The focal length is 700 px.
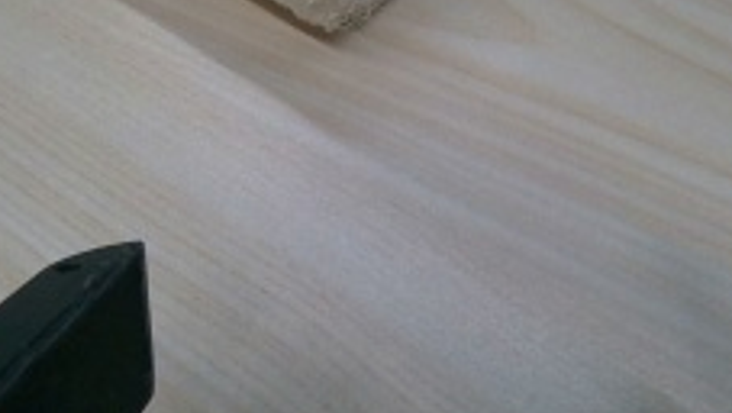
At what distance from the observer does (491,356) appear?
0.387 ft

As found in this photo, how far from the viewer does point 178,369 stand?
12.0 cm

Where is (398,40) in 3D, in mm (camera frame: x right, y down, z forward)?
(7, -37, 156)

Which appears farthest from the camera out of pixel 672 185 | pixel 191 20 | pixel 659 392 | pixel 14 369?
pixel 191 20

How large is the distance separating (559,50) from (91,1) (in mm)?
110

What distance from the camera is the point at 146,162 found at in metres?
0.14

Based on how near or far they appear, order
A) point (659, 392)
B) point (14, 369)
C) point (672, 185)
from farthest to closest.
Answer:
point (672, 185) > point (659, 392) > point (14, 369)

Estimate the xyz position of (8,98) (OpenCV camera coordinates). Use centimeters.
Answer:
(-7.8, -2.4, 15.5)

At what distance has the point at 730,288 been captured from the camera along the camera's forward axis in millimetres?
121

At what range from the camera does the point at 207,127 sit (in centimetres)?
14.7

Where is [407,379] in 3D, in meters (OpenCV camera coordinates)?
(0.007, 0.029, 0.117)

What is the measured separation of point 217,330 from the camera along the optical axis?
12.3cm

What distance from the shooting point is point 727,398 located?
11.2cm

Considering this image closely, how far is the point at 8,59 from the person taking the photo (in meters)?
0.16

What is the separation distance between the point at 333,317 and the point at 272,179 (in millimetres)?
32

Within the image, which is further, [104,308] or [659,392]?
[659,392]

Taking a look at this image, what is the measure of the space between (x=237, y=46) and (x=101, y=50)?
0.03 m

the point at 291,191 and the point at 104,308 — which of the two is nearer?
the point at 104,308

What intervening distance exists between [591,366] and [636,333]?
10 mm

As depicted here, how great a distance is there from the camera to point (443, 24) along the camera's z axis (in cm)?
15.8

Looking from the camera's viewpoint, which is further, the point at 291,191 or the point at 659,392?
the point at 291,191

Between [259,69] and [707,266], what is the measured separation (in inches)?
3.89
